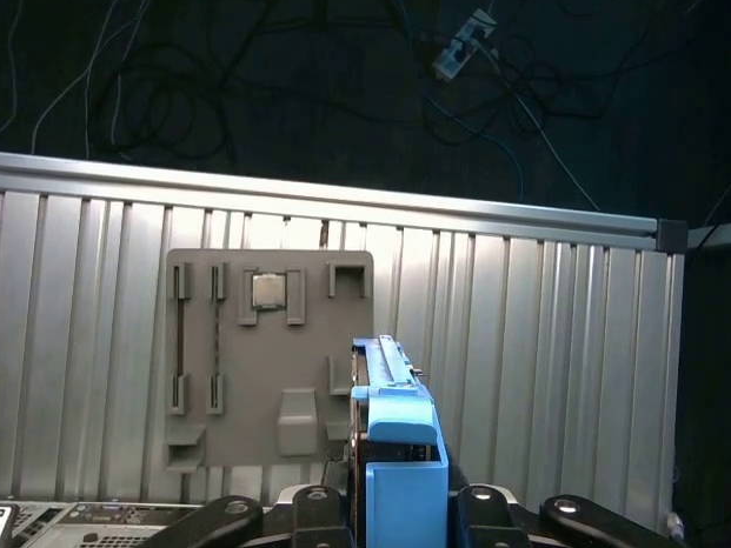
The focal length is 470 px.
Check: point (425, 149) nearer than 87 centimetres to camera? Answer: No
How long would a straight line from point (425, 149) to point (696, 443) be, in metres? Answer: In the real scene, point (425, 149) and point (696, 443) are separated by 1.270 metres, point to point.
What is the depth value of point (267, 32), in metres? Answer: From the viewpoint of this photo, point (267, 32) is 1.333 metres away.
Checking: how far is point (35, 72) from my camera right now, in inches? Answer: The distance from the camera to point (35, 72) is 50.0 inches.
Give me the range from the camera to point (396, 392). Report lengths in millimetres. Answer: The depth of point (396, 392) is 122 millimetres.
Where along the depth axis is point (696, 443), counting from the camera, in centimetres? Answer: In camera coordinates, point (696, 443) has a depth of 146.1 centimetres.
